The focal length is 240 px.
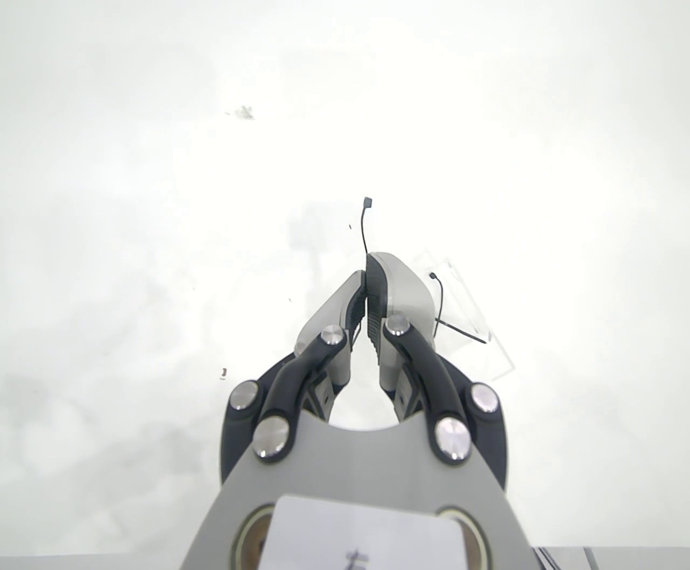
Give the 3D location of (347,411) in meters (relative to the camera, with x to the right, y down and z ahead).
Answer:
(-0.017, 0.133, 0.221)

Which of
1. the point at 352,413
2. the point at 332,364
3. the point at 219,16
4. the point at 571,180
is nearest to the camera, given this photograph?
the point at 332,364

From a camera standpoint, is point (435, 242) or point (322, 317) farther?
point (435, 242)

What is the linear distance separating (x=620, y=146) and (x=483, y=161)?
96 mm

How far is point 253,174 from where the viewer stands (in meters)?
0.176

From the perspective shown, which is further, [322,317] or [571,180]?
[571,180]

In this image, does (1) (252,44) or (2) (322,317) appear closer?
(2) (322,317)

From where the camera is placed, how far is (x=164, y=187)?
0.581 feet

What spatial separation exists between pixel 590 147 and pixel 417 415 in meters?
0.222

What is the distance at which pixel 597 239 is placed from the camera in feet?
0.614

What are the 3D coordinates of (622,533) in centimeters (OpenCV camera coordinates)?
(27.6, 28.7, 25.2)

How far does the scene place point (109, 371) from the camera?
209 mm

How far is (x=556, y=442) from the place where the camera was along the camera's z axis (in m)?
0.229

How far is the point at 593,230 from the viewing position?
0.186 m

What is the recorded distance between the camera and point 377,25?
0.511 ft

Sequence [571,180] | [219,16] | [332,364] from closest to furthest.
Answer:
[332,364] → [219,16] → [571,180]

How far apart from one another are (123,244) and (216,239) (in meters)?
0.072

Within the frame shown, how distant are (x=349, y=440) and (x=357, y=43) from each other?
213mm

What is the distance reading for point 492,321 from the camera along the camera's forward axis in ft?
0.666

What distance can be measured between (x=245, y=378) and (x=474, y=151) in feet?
0.863

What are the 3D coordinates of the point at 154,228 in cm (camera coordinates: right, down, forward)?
(-16.2, -2.9, 18.4)

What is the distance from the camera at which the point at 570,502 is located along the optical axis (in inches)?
9.59

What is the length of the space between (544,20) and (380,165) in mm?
137
